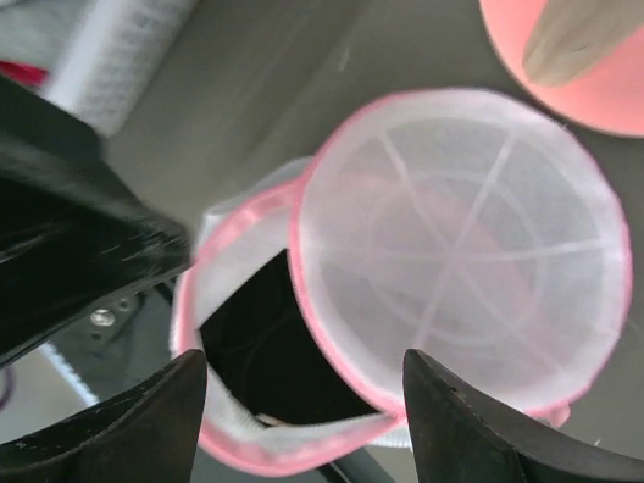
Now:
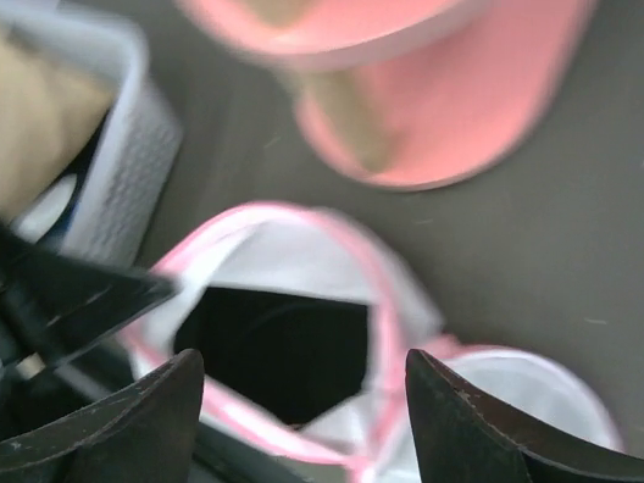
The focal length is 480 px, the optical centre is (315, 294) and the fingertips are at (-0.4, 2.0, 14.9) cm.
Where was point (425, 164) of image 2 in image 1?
[601, 100]
